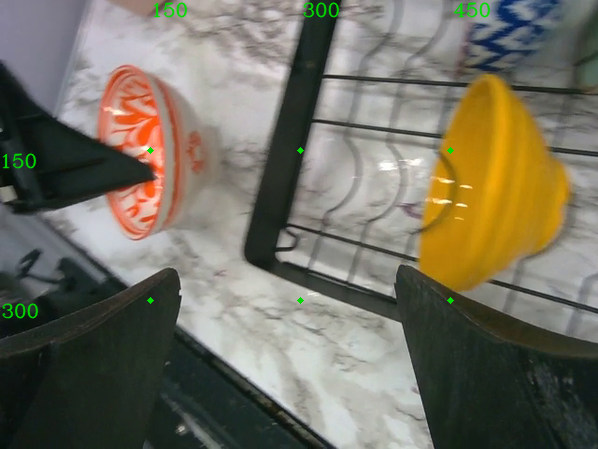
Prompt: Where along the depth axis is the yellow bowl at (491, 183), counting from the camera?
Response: about 149 millimeters

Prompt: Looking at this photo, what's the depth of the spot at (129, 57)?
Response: about 460 millimeters

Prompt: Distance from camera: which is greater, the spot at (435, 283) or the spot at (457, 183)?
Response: the spot at (457, 183)

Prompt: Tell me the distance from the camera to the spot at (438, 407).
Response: about 102 millimeters

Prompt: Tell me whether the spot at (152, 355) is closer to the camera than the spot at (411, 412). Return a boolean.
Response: true

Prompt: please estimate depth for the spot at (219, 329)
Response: about 371 millimeters

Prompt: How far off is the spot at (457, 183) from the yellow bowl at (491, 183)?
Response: about 96 millimeters

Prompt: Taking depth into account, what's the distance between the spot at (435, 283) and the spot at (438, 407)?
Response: about 37 millimeters

